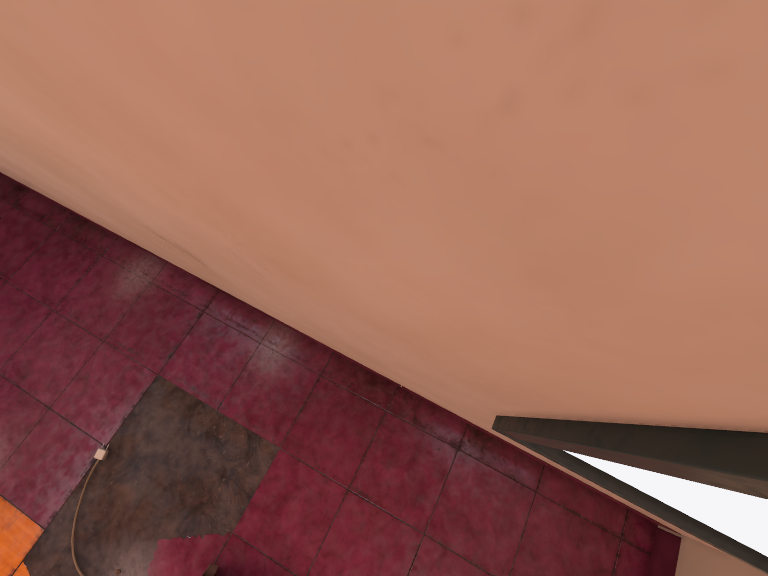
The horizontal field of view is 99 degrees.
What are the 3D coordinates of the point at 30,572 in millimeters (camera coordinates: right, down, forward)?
(-1207, 972, 1120)

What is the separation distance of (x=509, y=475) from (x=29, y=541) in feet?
5.615

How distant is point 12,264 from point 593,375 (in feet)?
7.495

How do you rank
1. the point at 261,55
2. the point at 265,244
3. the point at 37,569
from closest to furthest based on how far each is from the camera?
the point at 261,55 → the point at 265,244 → the point at 37,569

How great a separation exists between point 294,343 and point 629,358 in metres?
1.301

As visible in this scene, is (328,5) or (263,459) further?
(263,459)

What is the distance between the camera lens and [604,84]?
8.0 centimetres

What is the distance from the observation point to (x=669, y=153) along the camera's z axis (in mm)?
87

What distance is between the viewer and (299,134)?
0.520 ft

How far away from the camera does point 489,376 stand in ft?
1.348

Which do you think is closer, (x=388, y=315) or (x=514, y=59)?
(x=514, y=59)

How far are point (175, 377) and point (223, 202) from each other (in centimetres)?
131.5

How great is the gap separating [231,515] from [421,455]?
70.9cm

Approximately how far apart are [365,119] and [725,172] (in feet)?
0.365

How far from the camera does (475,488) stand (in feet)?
3.870

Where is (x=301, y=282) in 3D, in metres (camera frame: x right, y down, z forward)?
(-0.116, -0.008, 0.460)

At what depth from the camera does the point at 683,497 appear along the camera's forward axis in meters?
0.461

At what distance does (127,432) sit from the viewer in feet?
4.158

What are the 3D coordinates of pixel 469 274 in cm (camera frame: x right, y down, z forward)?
(5.2, -0.8, 20.0)

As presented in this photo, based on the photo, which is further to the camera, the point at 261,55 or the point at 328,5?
the point at 261,55

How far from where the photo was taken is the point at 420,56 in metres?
0.096

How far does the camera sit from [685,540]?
102.2 cm

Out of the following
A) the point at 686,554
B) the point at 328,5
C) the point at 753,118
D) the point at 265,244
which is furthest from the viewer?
the point at 686,554
